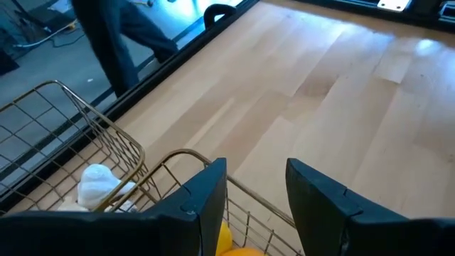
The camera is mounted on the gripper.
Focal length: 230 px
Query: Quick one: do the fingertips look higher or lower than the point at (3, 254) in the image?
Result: higher
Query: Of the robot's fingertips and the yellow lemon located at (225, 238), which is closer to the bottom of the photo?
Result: the yellow lemon located at (225, 238)
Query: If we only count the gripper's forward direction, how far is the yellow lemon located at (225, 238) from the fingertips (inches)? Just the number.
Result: 4
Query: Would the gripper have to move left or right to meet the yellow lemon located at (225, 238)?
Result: left
